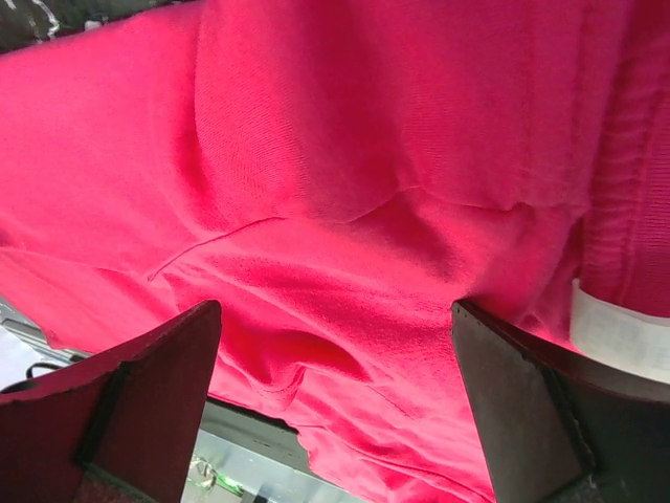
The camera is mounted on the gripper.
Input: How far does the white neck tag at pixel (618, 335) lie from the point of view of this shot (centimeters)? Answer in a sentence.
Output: Seen from the camera, the white neck tag at pixel (618, 335) lies at a depth of 11.2cm.
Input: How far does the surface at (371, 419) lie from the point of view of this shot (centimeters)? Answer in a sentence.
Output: Seen from the camera, the surface at (371, 419) lies at a depth of 24.4cm.
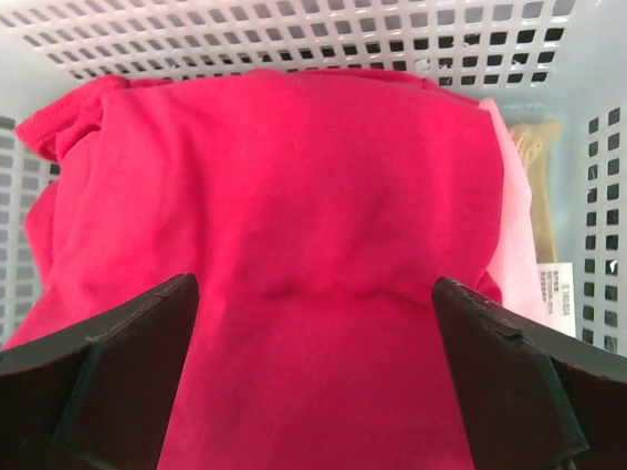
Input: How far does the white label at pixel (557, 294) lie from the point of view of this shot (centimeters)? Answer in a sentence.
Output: Seen from the camera, the white label at pixel (557, 294) lies at a depth of 17.1cm.
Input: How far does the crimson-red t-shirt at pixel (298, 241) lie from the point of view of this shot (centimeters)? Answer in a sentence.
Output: Seen from the camera, the crimson-red t-shirt at pixel (298, 241) lies at a depth of 17.3cm.
